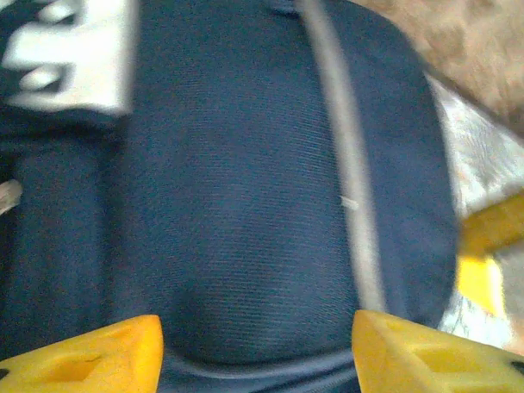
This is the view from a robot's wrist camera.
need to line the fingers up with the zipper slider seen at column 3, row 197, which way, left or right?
left

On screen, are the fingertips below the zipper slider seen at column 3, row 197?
yes

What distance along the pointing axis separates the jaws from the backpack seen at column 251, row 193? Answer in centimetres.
6.8 cm

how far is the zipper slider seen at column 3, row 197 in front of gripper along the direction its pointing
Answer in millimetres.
58 mm

